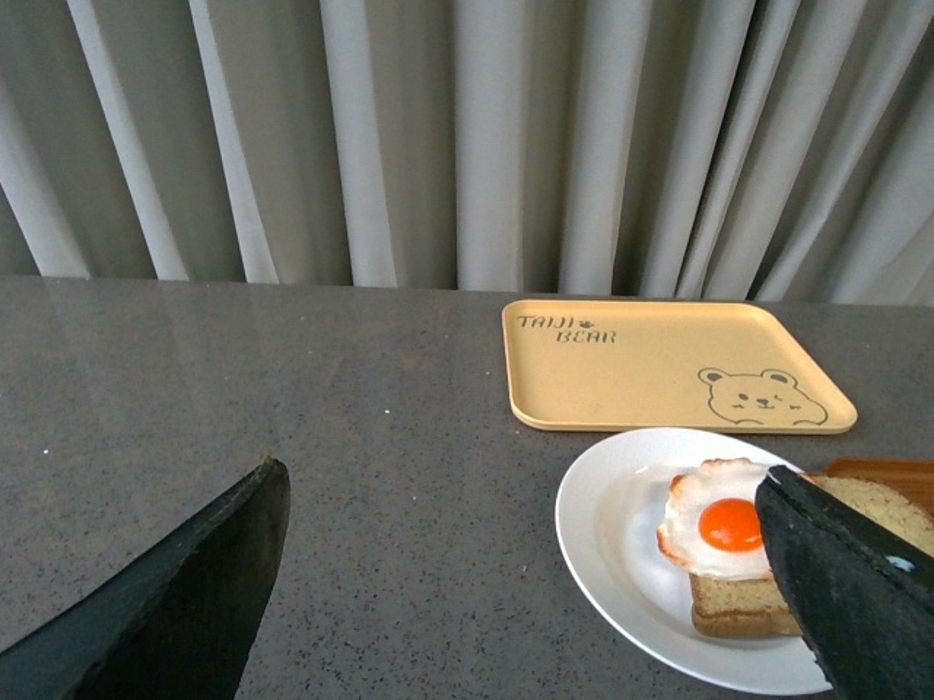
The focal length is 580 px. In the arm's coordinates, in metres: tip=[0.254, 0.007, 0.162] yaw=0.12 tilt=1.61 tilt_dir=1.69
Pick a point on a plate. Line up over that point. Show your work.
Plate: at (613, 525)
Spot straight below the gripper: below the image
Offset right in the image ≈ 0.098 m
Offset up in the image ≈ 0.215 m
Image right, in the arm's axes = (cos(yaw), sin(yaw)) = (cos(0.12), sin(0.12)) = (0.993, 0.120)
Image up, in the arm's axes = (-sin(yaw), cos(yaw)) = (-0.120, 0.993)
Move = offset right * image right + offset up * image up = 0.098 * (0.993, 0.120) + 0.215 * (-0.120, 0.993) = (0.072, 0.225) m
Goal = tip + move = (0.254, 0.007) + (0.072, 0.225) = (0.326, 0.232) m
Length of the move = sqrt(0.072^2 + 0.225^2) = 0.236 m
Lined up to begin with (within 0.02 m)? 0.236 >= 0.02, so no
